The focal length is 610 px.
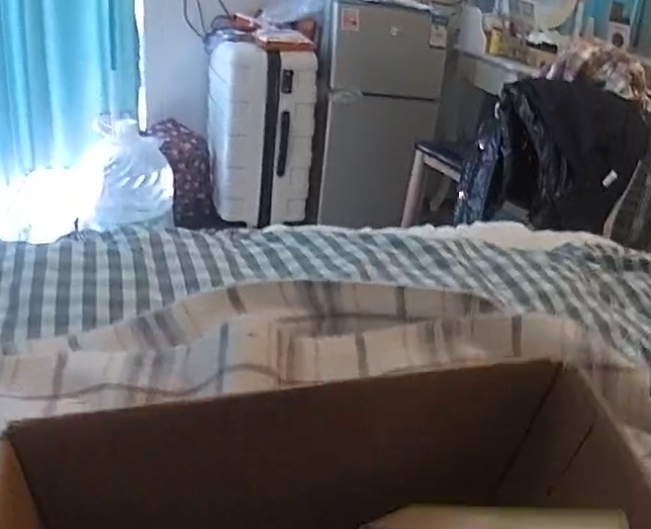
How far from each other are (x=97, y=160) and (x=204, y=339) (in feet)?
4.528

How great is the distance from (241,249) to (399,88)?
1.575 meters

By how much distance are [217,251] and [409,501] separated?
0.274 meters

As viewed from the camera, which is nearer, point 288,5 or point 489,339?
point 489,339

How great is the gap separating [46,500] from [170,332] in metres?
0.170

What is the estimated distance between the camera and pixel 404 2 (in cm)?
186.6

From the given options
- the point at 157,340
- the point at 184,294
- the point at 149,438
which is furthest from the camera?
the point at 184,294

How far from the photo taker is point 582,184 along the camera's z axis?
4.253 ft

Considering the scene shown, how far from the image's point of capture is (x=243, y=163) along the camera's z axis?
1866mm

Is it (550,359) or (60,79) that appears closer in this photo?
(550,359)

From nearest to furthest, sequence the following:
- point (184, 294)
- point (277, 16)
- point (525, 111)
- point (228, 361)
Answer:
point (228, 361) < point (184, 294) < point (525, 111) < point (277, 16)

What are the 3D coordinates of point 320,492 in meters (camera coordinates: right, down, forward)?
(-0.001, 0.088, 0.227)

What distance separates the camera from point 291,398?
199mm

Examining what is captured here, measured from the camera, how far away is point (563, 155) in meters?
1.295

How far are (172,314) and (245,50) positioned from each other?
1508 millimetres

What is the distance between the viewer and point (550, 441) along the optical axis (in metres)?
0.237

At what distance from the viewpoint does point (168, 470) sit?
0.644 feet

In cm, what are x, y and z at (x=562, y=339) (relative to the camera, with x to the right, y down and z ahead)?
(14.9, 3.9, 36.0)

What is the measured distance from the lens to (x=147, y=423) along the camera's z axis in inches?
7.31

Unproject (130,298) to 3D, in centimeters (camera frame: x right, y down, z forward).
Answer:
(-13.0, 2.1, 39.4)

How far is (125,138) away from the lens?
1565mm

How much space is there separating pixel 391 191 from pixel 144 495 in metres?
1.924

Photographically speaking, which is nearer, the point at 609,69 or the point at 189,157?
the point at 609,69
